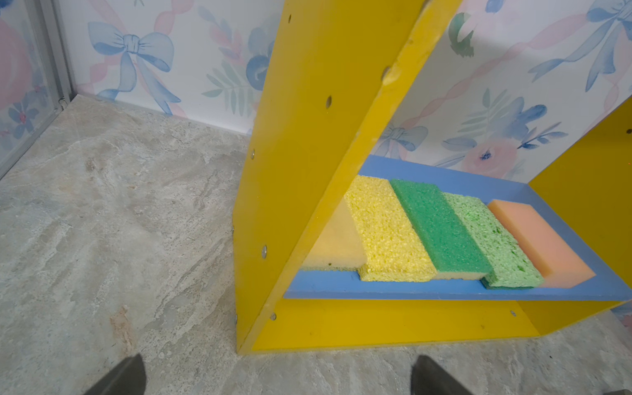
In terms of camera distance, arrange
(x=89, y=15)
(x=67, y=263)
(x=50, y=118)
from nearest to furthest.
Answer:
(x=67, y=263) → (x=89, y=15) → (x=50, y=118)

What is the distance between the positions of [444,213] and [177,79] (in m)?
0.510

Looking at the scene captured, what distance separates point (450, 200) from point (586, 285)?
0.644ft

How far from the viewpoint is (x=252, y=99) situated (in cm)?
57.1

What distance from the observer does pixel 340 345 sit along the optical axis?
1.118 ft

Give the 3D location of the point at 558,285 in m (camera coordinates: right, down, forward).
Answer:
(0.271, 0.095, 0.354)

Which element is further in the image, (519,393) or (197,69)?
(197,69)

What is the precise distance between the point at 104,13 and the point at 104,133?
7.39 inches

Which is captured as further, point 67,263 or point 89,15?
point 89,15

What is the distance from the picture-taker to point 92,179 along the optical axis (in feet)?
1.203

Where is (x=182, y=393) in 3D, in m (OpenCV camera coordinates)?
(-0.132, 0.182, 0.251)

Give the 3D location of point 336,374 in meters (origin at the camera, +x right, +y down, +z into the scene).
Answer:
(0.023, 0.196, 0.327)

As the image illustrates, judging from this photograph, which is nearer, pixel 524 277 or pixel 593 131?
pixel 524 277

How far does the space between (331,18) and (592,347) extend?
0.705 m

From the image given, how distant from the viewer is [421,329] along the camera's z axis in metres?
0.409

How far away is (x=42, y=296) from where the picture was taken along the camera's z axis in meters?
0.251

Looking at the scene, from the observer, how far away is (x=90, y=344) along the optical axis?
0.243 m

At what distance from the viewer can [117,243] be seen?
32.1 centimetres

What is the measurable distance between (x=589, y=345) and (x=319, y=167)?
675mm

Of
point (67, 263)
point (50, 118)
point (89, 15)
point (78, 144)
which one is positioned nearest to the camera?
point (67, 263)

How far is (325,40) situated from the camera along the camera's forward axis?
0.166 metres

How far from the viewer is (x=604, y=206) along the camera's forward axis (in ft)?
1.518

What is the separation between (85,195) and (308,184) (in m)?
0.361
